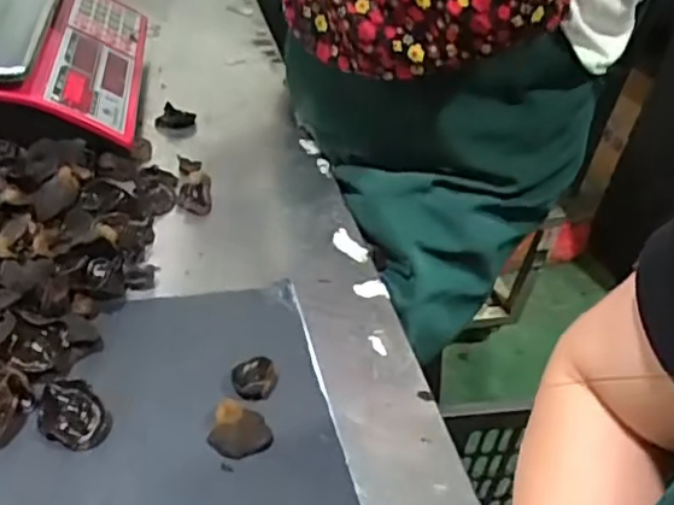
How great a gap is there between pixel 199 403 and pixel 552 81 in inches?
20.21

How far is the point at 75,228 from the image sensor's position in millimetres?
617

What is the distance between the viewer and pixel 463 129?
740 millimetres

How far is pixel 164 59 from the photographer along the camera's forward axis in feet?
3.219

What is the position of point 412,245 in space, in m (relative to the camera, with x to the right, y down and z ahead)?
(0.071, -0.007, 0.682)

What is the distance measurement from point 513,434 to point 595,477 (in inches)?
20.91

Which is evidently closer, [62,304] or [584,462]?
[584,462]

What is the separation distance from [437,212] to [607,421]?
1.218 feet

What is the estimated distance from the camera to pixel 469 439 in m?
0.854

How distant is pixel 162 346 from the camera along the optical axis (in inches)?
21.30

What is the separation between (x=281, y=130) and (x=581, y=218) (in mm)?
2073

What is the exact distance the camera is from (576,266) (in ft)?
8.359

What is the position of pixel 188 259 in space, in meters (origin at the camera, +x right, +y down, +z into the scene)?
(-0.134, 0.007, 0.643)

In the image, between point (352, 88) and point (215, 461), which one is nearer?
point (215, 461)

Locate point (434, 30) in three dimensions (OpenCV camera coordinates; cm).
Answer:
(8.4, -19.3, 63.4)

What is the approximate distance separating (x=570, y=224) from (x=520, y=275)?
952mm

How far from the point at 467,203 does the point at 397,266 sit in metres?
0.102

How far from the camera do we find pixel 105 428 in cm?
47.5

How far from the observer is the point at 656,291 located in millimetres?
344

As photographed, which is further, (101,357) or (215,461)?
(101,357)

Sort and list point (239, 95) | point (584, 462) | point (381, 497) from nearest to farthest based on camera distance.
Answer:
1. point (584, 462)
2. point (381, 497)
3. point (239, 95)

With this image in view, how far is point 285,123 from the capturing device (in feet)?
2.941

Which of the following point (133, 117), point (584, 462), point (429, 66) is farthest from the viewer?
point (133, 117)
